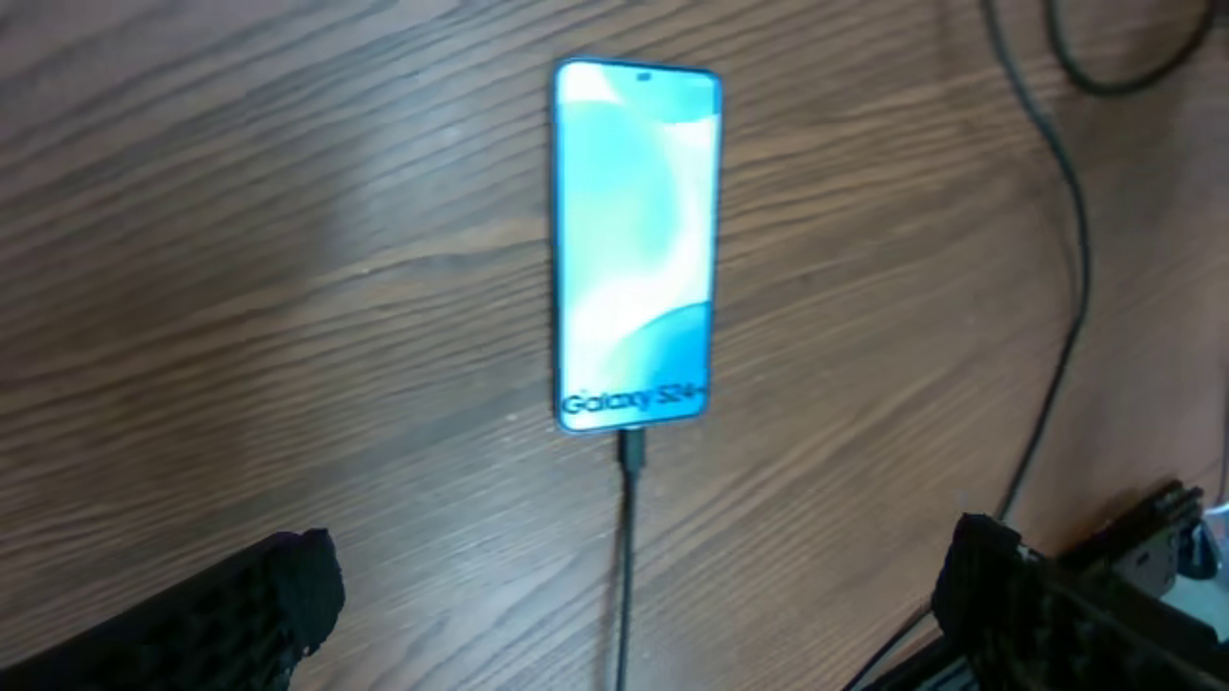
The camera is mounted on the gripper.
From one end to the other, the phone at pixel (638, 242) is roughly 156 mm.
The distance between the lens and the phone at pixel (638, 242) is 272 mm.
